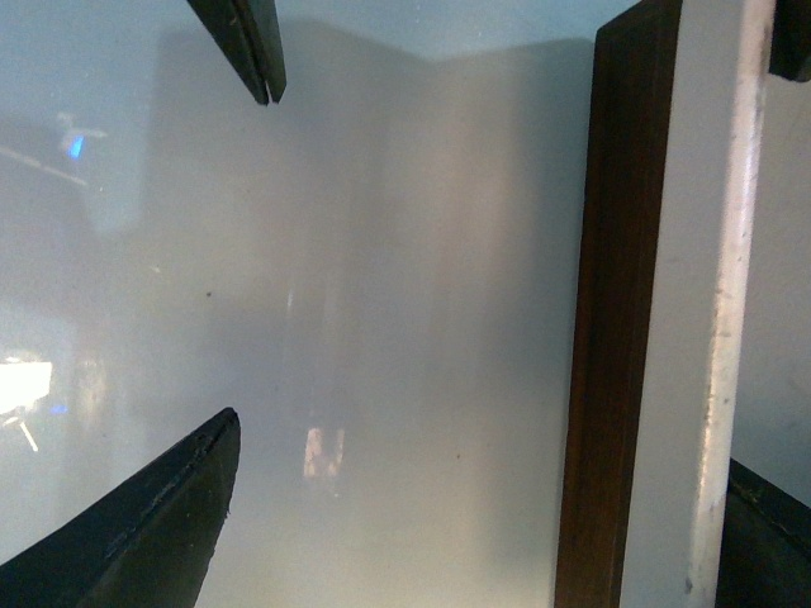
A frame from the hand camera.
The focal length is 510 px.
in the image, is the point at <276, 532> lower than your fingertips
yes

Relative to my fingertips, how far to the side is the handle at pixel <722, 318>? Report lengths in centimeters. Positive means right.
+3.8

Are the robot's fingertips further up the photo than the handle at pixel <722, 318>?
no

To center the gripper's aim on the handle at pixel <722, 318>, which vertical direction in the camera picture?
up

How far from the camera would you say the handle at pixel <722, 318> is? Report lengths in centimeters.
7.2

